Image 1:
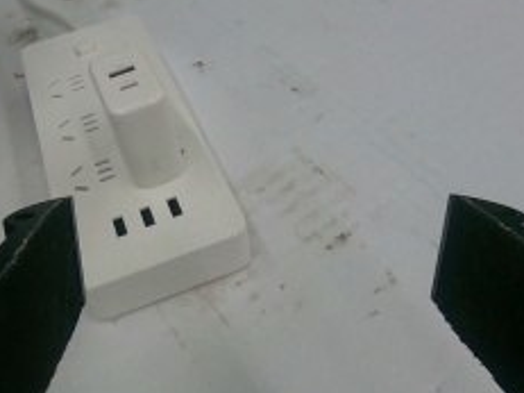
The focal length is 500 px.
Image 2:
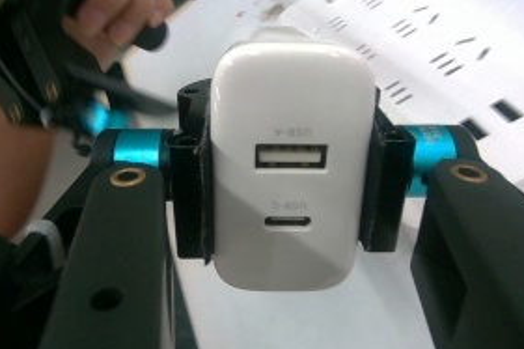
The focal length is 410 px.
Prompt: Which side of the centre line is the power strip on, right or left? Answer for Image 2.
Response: right

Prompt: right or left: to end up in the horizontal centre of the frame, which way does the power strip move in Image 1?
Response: right

